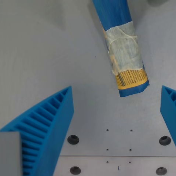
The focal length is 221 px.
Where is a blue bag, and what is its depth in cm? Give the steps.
Pixel: (122, 47)
Opposite edges: (107, 48), (137, 40)
Span in the image = √((137 − 107)² + (48 − 40)²) = 31 px
Real span ≈ 3.6 cm
Depth = focal length × real span ÷ span in the image = 221 × 3.6 ÷ 31 = 25.7 cm
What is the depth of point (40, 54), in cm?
28.7
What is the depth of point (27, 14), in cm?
26.7
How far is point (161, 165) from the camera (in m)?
0.363
